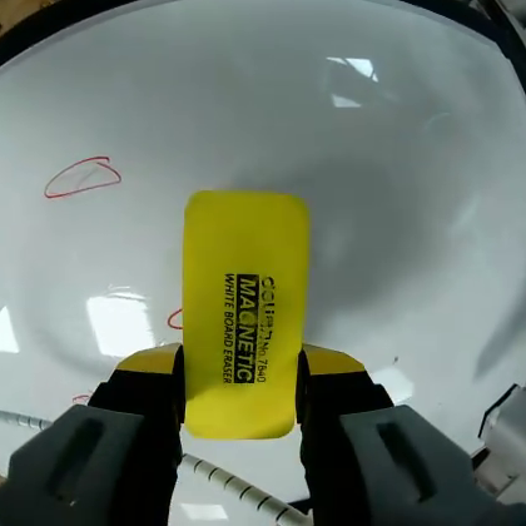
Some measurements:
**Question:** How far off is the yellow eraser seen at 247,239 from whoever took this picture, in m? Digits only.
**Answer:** 0.093

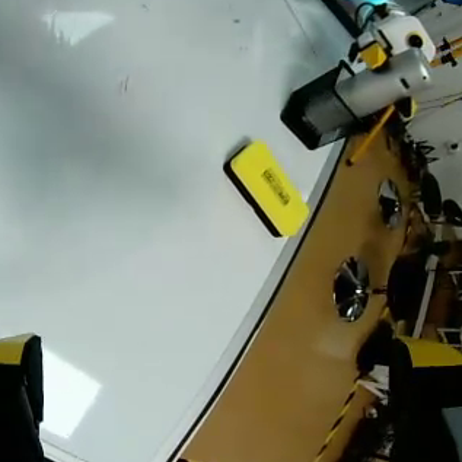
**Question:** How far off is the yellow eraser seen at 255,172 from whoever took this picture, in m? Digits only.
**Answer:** 0.327

